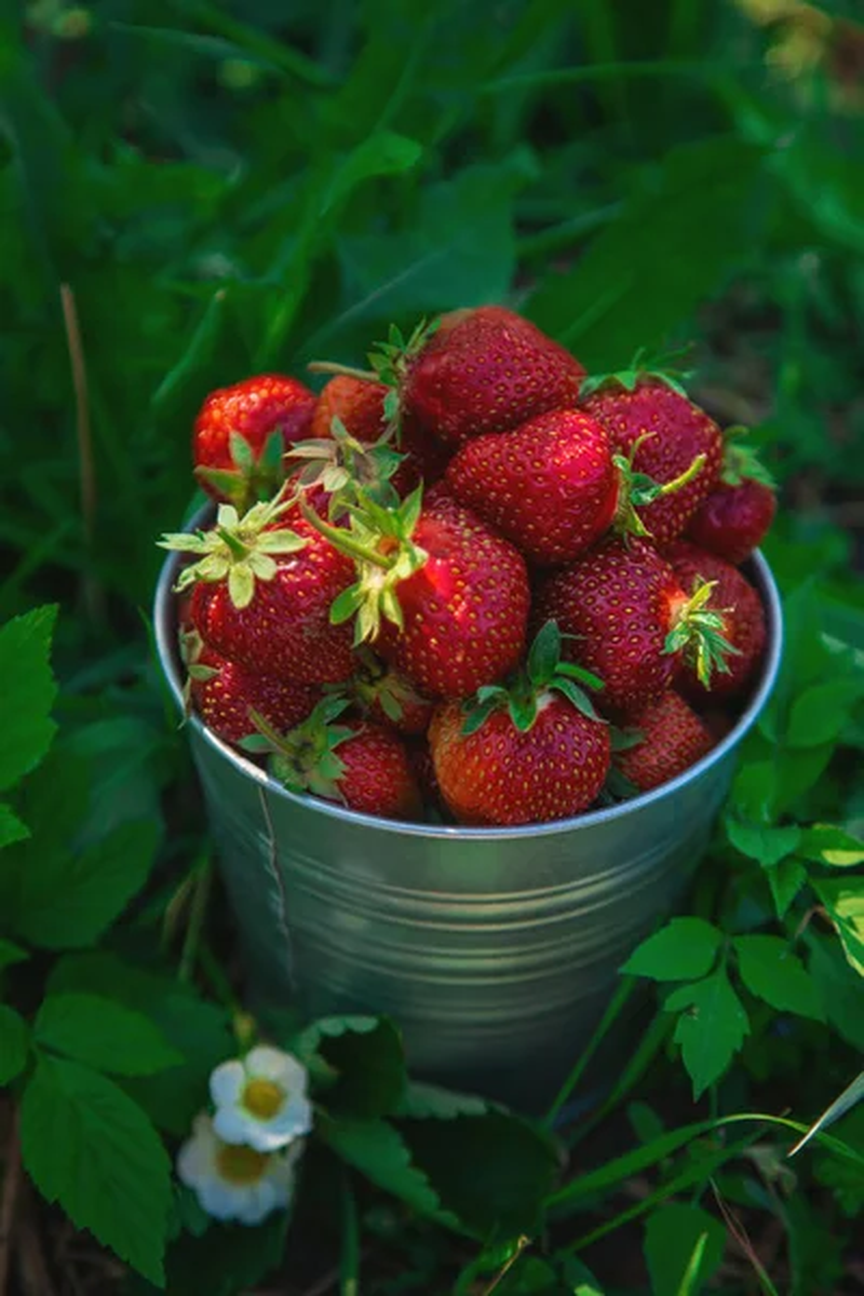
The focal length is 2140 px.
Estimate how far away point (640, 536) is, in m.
0.403
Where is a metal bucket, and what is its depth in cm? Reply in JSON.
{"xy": [454, 899], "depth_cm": 40.1}
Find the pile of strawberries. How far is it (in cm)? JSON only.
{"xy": [469, 575], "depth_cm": 37.8}
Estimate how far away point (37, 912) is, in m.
0.429
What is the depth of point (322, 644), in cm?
38.7
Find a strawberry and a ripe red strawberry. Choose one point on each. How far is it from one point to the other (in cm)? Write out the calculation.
Strawberry: at (471, 374), depth ≈ 39.9 cm
Ripe red strawberry: at (435, 595), depth ≈ 37.6 cm
Gap across the image ≈ 4.2 cm
Depth gap = 39.9 - 37.6 = 2.3 cm
Straight-line distance = √(gap across the image² + depth gap²) = √(4.2² + 2.3²) = 4.8 cm
